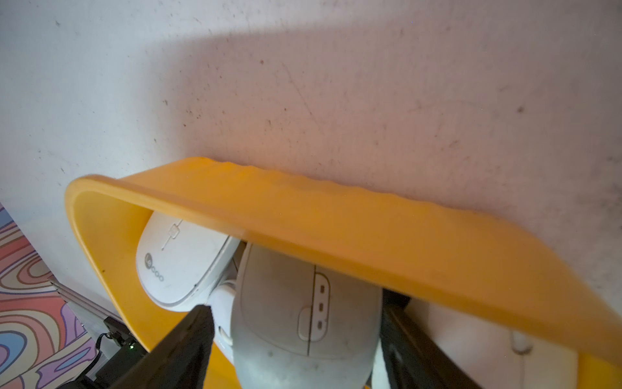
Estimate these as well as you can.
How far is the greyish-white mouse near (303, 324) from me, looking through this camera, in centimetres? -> About 8.5 cm.
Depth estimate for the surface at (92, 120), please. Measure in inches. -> About 7.1 in.
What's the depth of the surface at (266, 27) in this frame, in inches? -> About 4.0 in.
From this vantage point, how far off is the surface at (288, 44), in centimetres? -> About 10.1 cm.
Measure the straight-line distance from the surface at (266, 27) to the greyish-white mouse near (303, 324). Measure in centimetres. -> About 12.2 cm.
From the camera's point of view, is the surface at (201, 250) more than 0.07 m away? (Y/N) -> Y.
